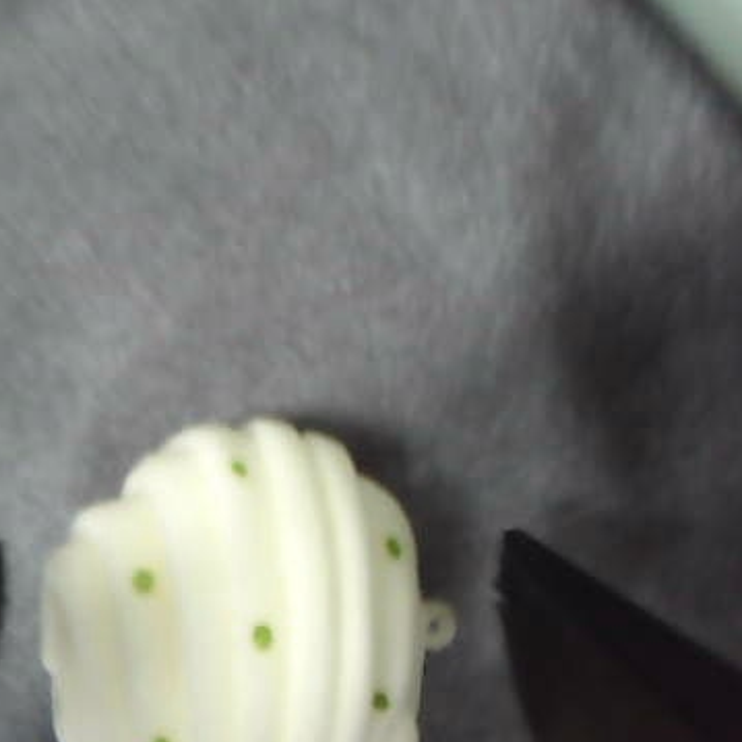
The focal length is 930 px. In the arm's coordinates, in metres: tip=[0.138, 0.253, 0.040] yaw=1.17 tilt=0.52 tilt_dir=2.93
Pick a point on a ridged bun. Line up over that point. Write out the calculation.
Ridged bun: pixel (244, 623)
Where the gripper would land: (255, 566)
Gap right in the picture ≈ 0.000 m
Gap up in the picture ≈ -0.005 m
Picture right, in the arm's axes = (cos(yaw), sin(yaw)) = (cos(1.17), sin(1.17)) = (0.390, 0.921)
Picture up, in the arm's axes = (-sin(yaw), cos(yaw)) = (-0.921, 0.390)
Move = gap right × picture right + gap up × picture up = 0.000 × (0.390, 0.921) + (-0.005) × (-0.921, 0.390) = (0.005, -0.002) m
Goal = tip + move = (0.138, 0.253) + (0.005, -0.002) = (0.143, 0.251) m
Length of the move = √(0.005² + (-0.002)²) = 0.005 m
Lined up before moving (within 0.02 m)? 0.005 < 0.02, so yes
